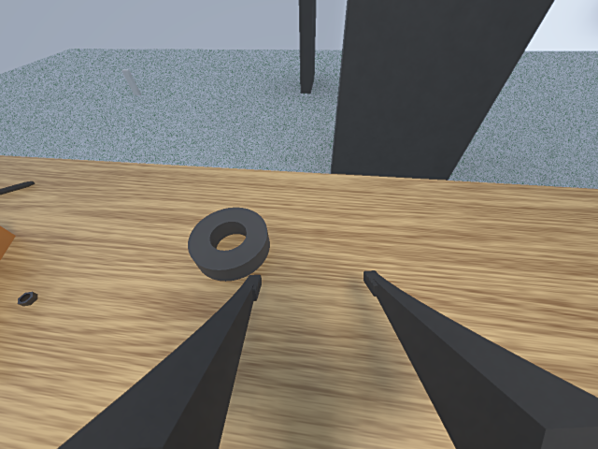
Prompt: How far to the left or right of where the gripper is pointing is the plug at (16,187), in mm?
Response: That's 343 mm left.

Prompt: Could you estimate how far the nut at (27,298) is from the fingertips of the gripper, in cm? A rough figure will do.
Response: About 24 cm from the nut at (27,298).

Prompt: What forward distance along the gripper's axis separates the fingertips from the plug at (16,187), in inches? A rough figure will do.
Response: About 6 in, forward only.

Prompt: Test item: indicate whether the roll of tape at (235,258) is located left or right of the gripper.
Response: Should be left.

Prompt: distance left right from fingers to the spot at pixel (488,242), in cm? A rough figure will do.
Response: About 17 cm right, I think.

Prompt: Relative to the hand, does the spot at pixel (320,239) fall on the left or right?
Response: I'm going with right.

